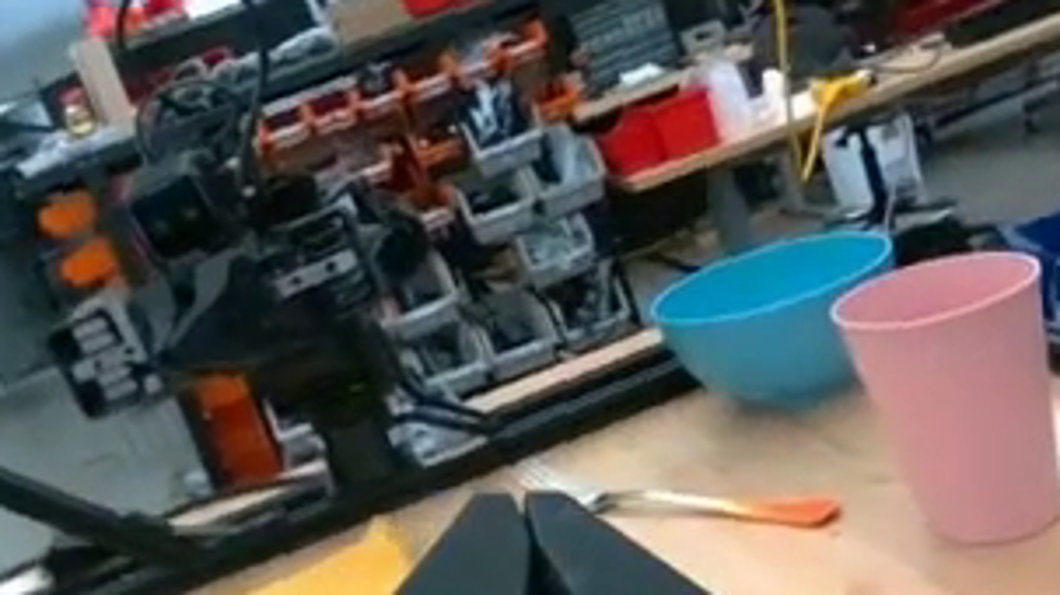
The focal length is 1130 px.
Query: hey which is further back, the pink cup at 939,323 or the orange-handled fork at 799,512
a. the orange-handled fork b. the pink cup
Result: a. the orange-handled fork
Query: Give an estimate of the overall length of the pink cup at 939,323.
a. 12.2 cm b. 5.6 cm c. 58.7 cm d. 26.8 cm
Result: a. 12.2 cm
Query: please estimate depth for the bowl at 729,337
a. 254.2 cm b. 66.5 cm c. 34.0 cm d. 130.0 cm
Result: b. 66.5 cm
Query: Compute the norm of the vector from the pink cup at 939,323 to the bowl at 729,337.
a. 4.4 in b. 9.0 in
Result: b. 9.0 in
